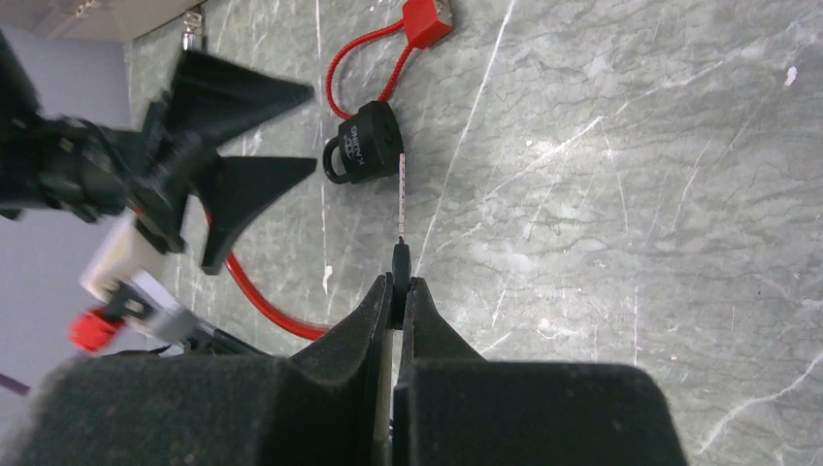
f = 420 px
Question: Not the length, the width: how wide is the black padlock at pixel (370, 141)? Answer in a sentence.
Answer: It measures about 0.055 m.

Question: Camera distance of the black padlock at pixel (370, 141)? Answer in a sentence.
Answer: It's roughly 0.325 m from the lens.

